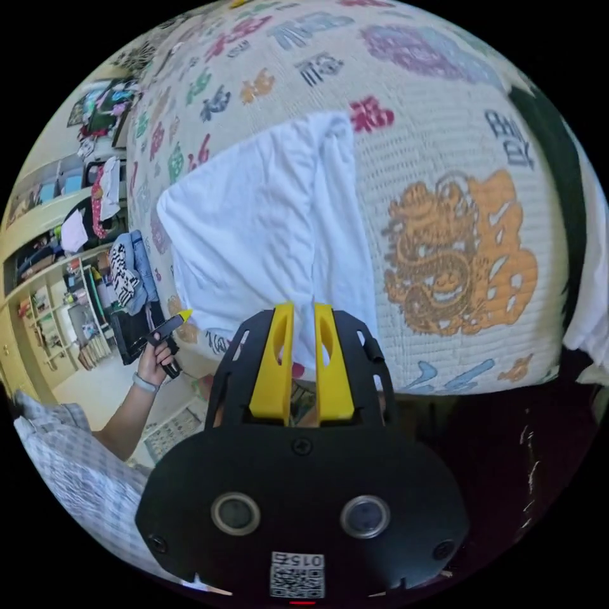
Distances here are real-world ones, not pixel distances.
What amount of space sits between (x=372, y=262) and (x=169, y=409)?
8.113ft

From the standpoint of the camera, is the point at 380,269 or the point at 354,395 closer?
the point at 354,395

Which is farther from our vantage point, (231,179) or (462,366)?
(231,179)

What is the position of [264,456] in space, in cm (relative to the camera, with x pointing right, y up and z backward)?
(-1.2, -4.3, -4.2)

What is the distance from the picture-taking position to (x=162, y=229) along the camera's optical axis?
1.081 feet

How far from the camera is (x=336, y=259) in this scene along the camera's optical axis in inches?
6.38

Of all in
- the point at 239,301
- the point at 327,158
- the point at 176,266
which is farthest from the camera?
the point at 176,266

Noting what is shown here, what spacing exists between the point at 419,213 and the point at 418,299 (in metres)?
0.077

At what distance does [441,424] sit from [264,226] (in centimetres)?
94.0

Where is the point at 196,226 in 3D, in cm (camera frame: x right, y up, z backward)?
(-16.9, 12.9, -22.8)

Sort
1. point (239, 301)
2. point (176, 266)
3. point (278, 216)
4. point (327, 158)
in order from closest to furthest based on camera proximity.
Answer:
1. point (327, 158)
2. point (278, 216)
3. point (239, 301)
4. point (176, 266)

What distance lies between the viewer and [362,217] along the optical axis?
5.64 inches

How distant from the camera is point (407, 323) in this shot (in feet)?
0.522

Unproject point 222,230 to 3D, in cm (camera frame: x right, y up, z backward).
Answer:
(-11.4, 10.9, -21.4)

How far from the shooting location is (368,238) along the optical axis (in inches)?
5.86

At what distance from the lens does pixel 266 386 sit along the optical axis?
6.8 centimetres

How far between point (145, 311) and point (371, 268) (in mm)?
721

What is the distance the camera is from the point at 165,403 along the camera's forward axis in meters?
1.627

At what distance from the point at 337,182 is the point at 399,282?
0.356ft

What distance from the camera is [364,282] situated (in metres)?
0.158

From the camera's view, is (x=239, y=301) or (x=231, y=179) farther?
(x=239, y=301)

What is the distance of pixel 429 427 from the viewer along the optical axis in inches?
22.01

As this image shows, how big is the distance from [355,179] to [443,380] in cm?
23.2
